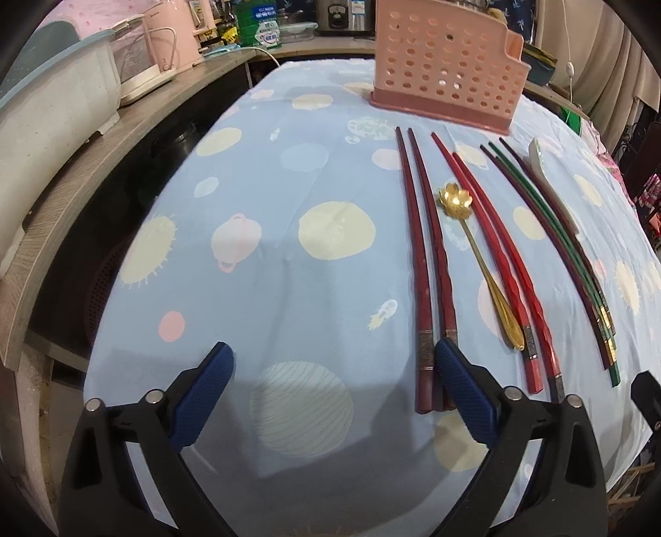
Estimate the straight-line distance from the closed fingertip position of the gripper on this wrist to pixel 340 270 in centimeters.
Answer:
3.5

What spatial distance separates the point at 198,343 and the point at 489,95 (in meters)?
0.354

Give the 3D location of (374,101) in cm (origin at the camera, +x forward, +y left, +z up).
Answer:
(24.8, -5.0, 19.4)

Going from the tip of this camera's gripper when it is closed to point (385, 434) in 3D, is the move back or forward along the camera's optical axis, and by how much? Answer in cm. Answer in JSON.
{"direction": "back", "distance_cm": 3.6}

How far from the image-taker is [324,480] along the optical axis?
0.273 feet

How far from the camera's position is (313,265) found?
141 mm

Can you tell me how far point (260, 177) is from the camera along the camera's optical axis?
0.606 ft

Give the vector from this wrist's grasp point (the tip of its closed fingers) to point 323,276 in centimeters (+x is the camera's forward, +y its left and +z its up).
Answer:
(0.7, 0.4, 3.0)

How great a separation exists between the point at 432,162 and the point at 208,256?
188 mm

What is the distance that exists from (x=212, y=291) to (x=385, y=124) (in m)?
0.220

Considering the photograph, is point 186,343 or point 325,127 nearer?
point 186,343

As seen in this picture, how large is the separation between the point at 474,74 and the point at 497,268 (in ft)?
0.718

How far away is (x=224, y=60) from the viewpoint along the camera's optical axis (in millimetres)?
378

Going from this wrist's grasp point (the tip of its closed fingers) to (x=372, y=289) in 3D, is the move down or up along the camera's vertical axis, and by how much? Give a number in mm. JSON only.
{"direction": "up", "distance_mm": 24}

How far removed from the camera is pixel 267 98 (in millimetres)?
273

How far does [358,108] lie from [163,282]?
258 millimetres

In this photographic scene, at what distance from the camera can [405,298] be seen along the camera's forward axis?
129 mm

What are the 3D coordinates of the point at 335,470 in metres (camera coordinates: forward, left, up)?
(0.086, -0.002, -0.089)

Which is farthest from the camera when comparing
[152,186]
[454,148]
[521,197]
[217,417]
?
[152,186]

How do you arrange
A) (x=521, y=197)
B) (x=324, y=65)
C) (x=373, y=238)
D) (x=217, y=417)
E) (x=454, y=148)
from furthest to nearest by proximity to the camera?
1. (x=324, y=65)
2. (x=454, y=148)
3. (x=521, y=197)
4. (x=373, y=238)
5. (x=217, y=417)

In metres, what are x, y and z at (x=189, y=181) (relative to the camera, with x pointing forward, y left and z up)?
(0.192, 0.126, 0.077)

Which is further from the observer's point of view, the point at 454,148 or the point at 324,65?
the point at 324,65

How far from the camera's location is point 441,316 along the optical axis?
12.3cm

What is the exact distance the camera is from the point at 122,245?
436mm

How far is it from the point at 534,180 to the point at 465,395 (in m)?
0.228

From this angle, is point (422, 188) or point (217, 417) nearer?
point (217, 417)

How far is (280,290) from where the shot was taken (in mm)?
134
